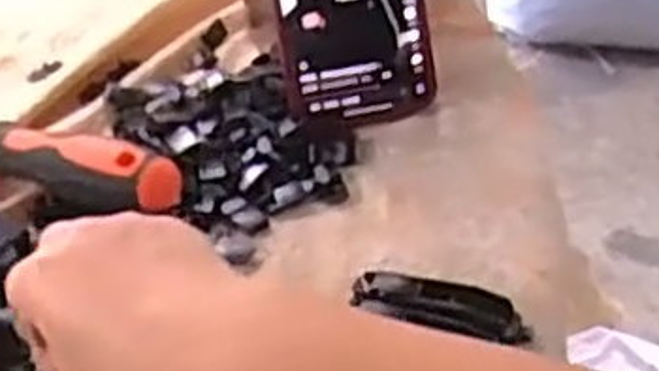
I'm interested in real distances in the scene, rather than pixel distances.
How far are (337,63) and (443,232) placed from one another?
10.7cm

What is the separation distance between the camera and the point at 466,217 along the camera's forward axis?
1.700 feet

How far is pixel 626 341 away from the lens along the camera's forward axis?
79.0cm

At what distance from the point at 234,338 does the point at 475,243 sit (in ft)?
0.53

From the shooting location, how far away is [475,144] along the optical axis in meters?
0.56

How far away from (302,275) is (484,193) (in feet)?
0.33

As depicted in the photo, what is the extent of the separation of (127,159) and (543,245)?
0.19 m

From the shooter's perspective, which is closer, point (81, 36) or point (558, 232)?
point (558, 232)

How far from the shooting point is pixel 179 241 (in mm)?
415

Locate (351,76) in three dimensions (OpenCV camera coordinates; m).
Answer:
(0.011, -0.054, 0.562)

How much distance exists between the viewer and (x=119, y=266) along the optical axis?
403 mm

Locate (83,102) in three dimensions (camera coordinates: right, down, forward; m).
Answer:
(-0.124, -0.042, 0.592)

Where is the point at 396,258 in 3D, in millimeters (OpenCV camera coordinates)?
(30, 32, 497)

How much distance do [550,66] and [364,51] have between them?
3.636 feet

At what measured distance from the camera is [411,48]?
0.56 m

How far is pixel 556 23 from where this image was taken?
62.64 inches

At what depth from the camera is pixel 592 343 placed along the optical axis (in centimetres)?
81.1

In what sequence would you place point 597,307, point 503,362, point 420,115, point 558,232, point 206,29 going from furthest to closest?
1. point 597,307
2. point 206,29
3. point 420,115
4. point 558,232
5. point 503,362

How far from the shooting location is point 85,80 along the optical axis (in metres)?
0.60

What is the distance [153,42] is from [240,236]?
0.510 feet

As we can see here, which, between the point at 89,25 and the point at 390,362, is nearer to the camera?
the point at 390,362

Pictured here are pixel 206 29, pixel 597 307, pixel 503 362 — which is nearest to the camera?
pixel 503 362

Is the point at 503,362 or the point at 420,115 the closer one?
the point at 503,362
